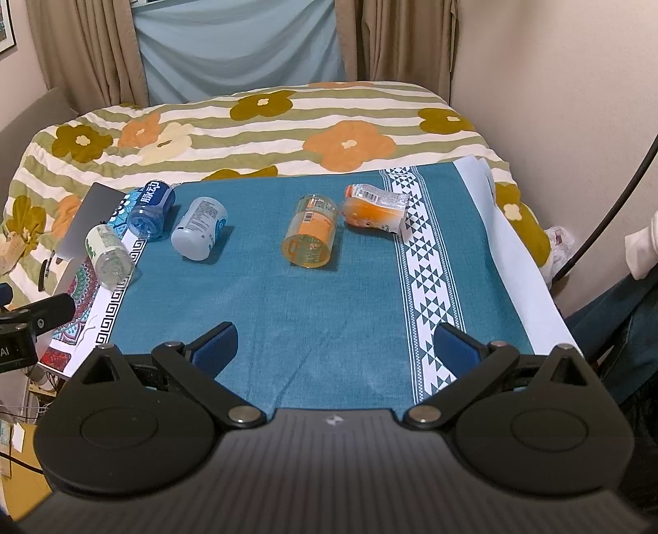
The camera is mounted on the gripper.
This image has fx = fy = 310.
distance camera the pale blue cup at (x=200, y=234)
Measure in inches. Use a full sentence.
The pale blue cup at (x=200, y=234) sits 14.7 in from the camera.
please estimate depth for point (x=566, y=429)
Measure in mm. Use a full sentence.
The z-distance from the camera to point (x=566, y=429) is 41 mm.
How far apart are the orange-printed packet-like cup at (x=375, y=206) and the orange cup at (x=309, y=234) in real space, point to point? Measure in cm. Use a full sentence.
The 3D distance between the orange-printed packet-like cup at (x=375, y=206) and the orange cup at (x=309, y=234) comes to 9.8 cm.
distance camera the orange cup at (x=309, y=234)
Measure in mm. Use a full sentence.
The distance between the lens and the orange cup at (x=309, y=234) is 349 mm.
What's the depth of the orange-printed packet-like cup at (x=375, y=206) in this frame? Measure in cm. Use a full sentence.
The estimated depth of the orange-printed packet-like cup at (x=375, y=206) from the camera is 38.7 cm.
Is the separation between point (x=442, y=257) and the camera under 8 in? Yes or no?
No.
